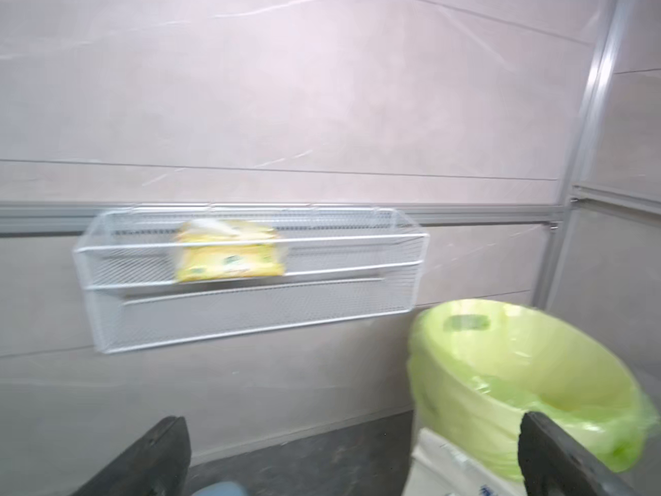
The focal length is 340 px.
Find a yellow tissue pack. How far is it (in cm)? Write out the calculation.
Position in the image: (216, 262)
Opposite edges: (177, 251), (277, 244)
Size in the image = sqrt((277 - 177)^2 + (251 - 244)^2) = 100 px
Real size ≈ 12.1 cm
Distance from the camera = focal length * real size / size in the image = 340 * 12.1 / 100 = 41.1 cm
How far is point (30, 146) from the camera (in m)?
0.419
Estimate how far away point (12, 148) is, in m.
0.413
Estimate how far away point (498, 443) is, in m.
0.365
